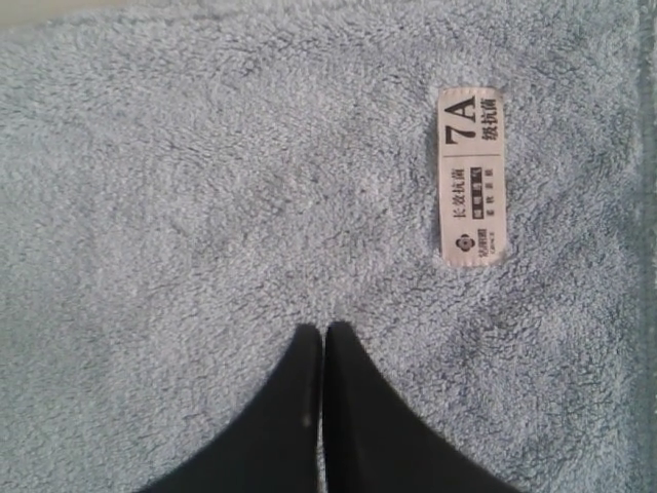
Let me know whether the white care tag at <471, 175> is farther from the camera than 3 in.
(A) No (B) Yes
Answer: (B) Yes
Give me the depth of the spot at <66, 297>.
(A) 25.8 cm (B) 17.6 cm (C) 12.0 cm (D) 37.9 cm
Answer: (B) 17.6 cm
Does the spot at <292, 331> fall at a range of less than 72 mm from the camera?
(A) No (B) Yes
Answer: (A) No
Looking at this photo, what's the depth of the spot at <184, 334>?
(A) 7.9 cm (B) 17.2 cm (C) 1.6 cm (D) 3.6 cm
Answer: (B) 17.2 cm
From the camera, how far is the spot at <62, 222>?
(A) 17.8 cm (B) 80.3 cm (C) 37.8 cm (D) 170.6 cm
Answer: (A) 17.8 cm
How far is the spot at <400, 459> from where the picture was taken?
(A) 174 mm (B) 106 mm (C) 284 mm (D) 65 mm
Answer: (D) 65 mm
